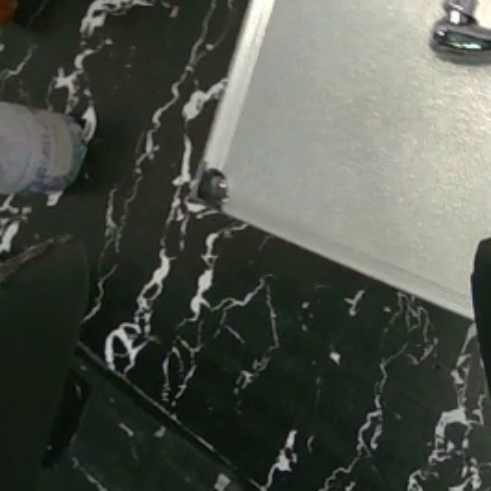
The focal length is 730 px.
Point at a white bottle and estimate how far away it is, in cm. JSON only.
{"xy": [17, 147], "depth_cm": 45.7}
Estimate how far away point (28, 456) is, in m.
0.116
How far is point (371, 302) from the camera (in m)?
0.408
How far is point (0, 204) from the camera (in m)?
0.536
